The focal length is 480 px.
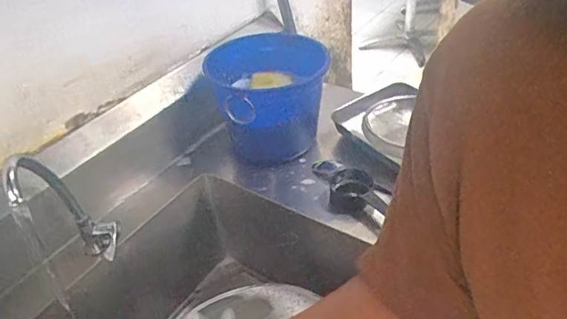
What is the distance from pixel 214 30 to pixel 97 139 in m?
0.280

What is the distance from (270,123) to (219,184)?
14.9 centimetres

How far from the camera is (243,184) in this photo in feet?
2.697

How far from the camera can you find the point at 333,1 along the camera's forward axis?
1125 millimetres

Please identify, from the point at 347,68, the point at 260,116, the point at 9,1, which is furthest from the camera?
the point at 347,68

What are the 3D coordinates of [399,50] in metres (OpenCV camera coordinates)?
(0.579, -0.542, 2.394)

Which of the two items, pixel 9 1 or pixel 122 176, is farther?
pixel 122 176

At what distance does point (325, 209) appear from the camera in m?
0.752

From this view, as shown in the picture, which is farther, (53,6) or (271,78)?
(271,78)

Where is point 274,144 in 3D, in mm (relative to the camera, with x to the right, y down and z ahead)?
(-15, -26, 820)

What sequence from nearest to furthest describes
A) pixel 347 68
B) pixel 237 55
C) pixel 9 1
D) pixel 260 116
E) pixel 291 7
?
pixel 9 1, pixel 260 116, pixel 237 55, pixel 291 7, pixel 347 68

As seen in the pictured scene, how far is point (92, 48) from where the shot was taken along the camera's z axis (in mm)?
644

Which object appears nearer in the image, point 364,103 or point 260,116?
point 260,116

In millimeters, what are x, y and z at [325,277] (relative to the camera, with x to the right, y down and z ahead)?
(70, 197, 799)

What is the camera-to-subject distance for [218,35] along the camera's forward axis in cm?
87.6

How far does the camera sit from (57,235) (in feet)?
2.508

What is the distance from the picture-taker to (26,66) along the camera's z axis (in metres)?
0.645

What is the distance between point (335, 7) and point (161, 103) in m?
0.533

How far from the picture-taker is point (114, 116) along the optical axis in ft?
2.489

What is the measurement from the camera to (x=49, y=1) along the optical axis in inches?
18.28

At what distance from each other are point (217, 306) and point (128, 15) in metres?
0.458

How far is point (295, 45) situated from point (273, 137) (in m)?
0.222

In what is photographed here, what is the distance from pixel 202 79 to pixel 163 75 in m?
0.072
